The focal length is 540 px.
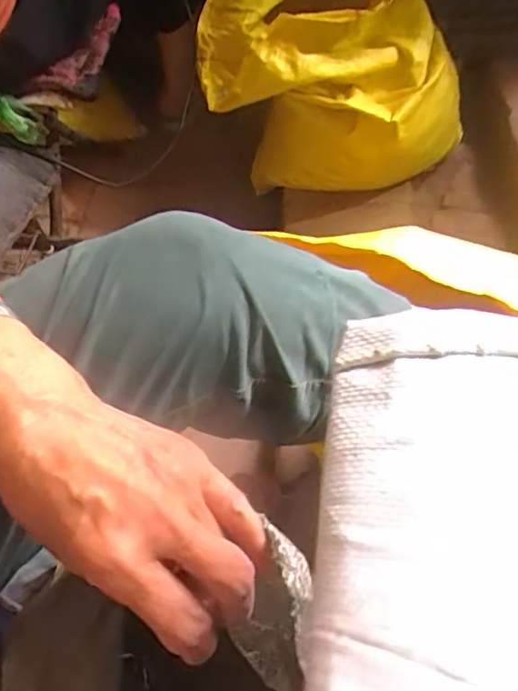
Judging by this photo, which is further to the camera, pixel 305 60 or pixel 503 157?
pixel 503 157

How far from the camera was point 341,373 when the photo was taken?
0.184 metres

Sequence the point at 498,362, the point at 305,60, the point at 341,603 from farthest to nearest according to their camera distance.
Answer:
the point at 305,60, the point at 498,362, the point at 341,603

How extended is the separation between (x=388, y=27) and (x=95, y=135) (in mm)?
566

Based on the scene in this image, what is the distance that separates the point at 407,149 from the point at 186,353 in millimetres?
640

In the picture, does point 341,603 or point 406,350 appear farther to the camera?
point 406,350

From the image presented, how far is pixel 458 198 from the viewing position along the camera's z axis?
0.946 m

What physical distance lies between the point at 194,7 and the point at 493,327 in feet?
2.638

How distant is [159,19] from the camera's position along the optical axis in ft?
2.815

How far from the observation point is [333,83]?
0.770m

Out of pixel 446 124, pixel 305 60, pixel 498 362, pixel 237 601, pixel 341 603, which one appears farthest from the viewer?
pixel 446 124

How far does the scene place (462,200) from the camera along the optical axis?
3.090 feet

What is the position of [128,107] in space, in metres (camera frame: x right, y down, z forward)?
(-0.256, -0.463, 1.056)

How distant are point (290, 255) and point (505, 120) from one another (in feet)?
2.402

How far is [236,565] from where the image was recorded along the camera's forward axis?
22.1 centimetres

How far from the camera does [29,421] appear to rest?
23.1 centimetres

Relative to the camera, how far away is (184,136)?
3.292ft

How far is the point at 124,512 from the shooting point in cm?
20.9

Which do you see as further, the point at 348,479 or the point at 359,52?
the point at 359,52

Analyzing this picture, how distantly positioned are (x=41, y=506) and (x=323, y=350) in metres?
0.197

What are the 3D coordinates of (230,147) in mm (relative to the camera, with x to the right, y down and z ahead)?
(-50, -336, 929)

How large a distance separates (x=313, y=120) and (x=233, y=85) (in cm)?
12.5

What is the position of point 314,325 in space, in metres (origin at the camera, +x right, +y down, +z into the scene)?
(0.035, -0.012, 0.347)
